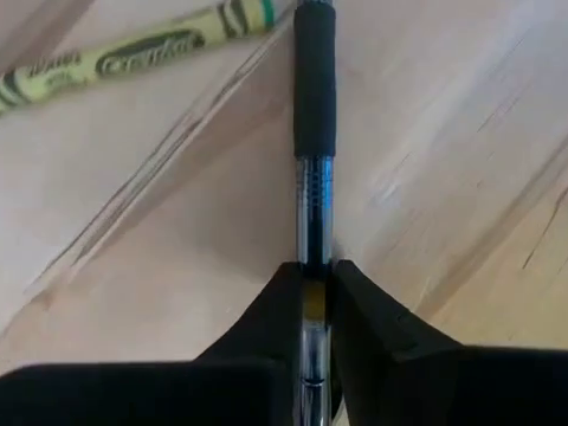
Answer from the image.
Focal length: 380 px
The camera sees the black pen seen at (312, 107) at a depth of 9.1 cm.
The camera sees the point at (163, 368) at a depth of 3.5 cm.
The distance from the camera to the point at (298, 150) is 9.3 cm.
Looking at the point at (32, 83) and the point at (562, 340), the one further back is the point at (562, 340).
